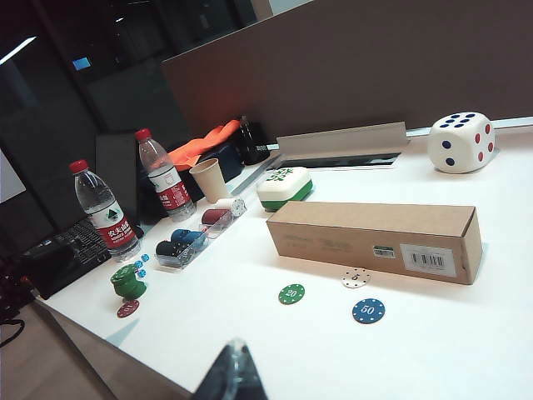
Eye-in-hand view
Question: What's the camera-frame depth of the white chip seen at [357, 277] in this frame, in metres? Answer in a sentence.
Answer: Seen from the camera, the white chip seen at [357, 277] lies at a depth of 0.508 metres.

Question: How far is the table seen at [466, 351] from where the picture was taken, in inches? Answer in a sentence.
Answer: The distance from the camera to the table seen at [466, 351] is 14.3 inches.

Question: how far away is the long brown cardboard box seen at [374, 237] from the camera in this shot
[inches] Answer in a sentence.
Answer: The long brown cardboard box seen at [374, 237] has a depth from the camera of 19.0 inches.

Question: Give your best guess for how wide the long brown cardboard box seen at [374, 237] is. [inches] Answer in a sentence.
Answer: The breadth of the long brown cardboard box seen at [374, 237] is about 3.6 inches.

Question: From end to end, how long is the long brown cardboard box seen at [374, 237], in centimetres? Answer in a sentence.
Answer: Measured end to end, the long brown cardboard box seen at [374, 237] is approximately 29.2 centimetres.

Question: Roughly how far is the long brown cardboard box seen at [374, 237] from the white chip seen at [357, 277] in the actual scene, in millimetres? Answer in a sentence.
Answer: The vector from the long brown cardboard box seen at [374, 237] to the white chip seen at [357, 277] has a length of 62 millimetres.

